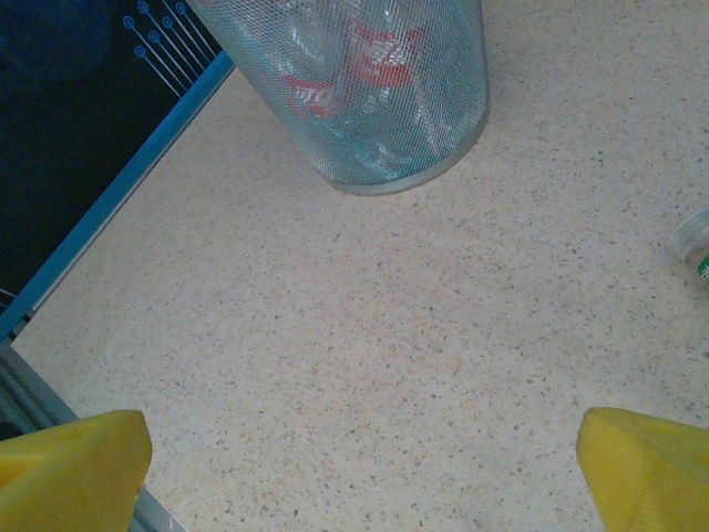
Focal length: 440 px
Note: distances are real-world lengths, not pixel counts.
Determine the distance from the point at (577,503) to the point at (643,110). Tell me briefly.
About 0.339 m.

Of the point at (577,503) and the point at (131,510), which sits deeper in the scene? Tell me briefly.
The point at (577,503) is the more distant one.

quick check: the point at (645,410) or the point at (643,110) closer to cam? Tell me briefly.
The point at (645,410) is closer.

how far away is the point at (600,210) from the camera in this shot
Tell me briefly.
I'd say 0.357 m.

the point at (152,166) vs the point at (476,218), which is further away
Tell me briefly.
The point at (152,166), it's more distant.

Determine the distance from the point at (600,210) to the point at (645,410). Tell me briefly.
My estimate is 0.163 m.

